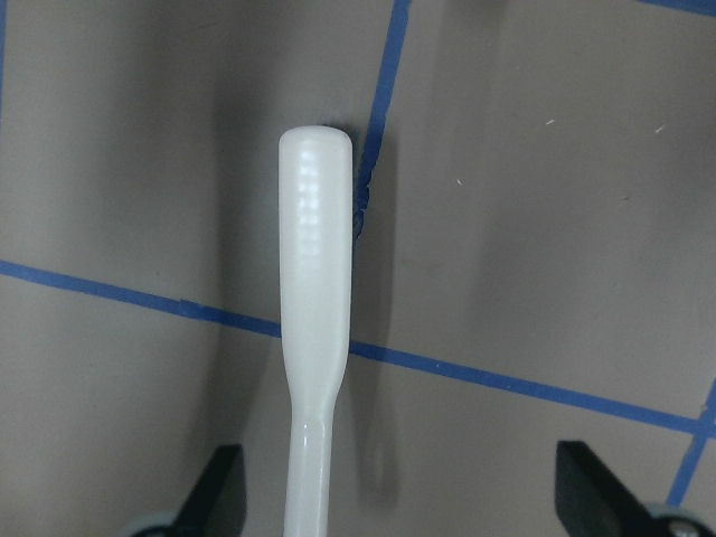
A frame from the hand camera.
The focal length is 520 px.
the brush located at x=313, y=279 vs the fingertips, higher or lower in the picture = higher
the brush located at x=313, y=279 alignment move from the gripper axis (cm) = left 3.7, up 4.3
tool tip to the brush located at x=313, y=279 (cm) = 12.6
